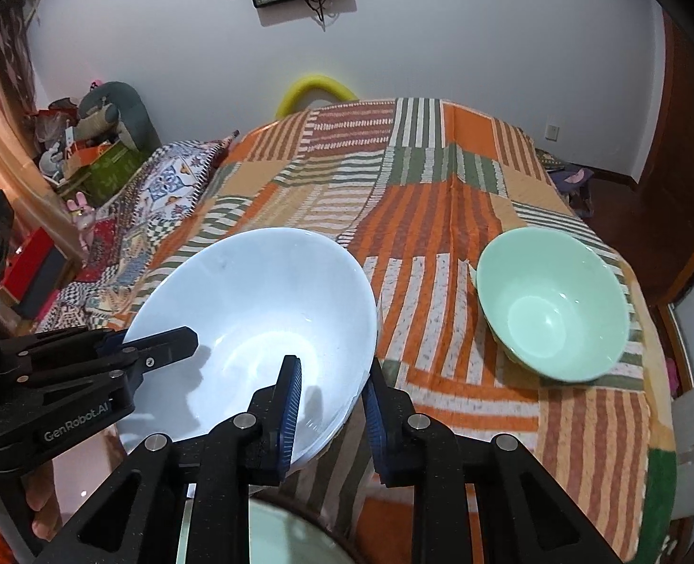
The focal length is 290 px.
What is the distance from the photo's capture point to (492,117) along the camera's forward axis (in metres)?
0.543

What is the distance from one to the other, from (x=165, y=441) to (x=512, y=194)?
473 mm

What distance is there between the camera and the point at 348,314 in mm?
137

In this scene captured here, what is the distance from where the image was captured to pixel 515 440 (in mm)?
63

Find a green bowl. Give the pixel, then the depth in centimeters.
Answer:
(553, 304), 21.7 centimeters

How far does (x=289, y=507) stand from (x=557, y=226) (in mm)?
404

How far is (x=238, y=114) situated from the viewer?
1.219 metres

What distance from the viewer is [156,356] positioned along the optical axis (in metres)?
0.125

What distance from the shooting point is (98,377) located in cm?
8.2

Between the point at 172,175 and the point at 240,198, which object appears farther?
the point at 172,175

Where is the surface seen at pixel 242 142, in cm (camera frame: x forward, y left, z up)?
(65.3, 26.0, 36.0)

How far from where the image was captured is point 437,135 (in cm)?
48.7

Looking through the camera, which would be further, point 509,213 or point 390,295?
point 509,213

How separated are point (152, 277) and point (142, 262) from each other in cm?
21.8

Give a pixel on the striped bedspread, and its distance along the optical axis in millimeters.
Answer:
[430, 208], 331 millimeters

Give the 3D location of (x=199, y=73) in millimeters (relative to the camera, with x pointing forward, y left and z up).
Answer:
(1015, 682, 1023)

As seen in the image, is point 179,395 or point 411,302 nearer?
point 179,395

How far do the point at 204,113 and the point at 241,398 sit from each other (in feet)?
5.084

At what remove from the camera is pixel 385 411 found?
0.084m
